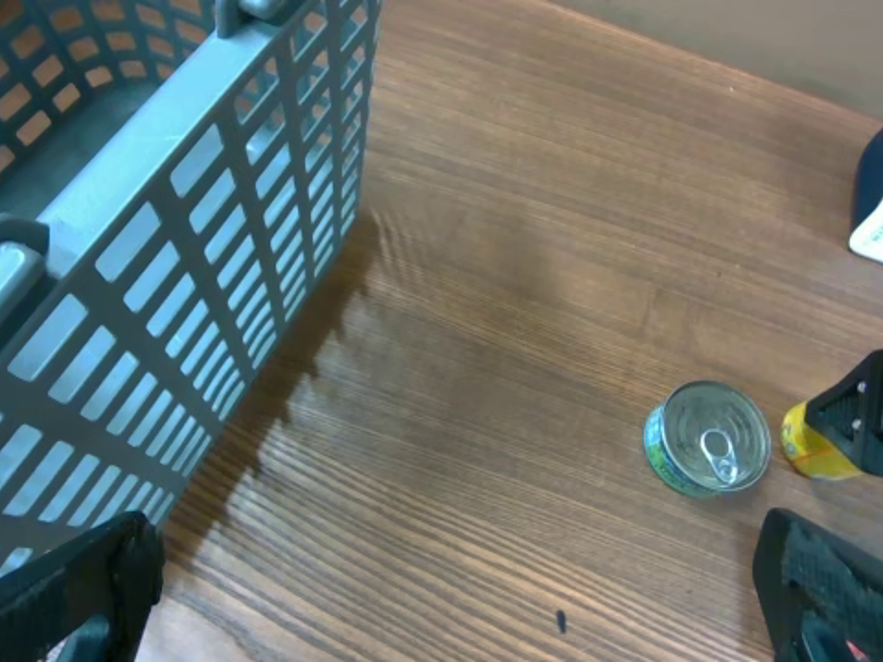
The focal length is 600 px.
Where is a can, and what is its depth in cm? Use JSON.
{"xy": [709, 442], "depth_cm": 39.1}
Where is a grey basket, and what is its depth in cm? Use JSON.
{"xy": [116, 155], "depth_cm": 15.0}
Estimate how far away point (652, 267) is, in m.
0.48
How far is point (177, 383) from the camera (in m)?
0.26
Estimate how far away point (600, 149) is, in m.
0.53
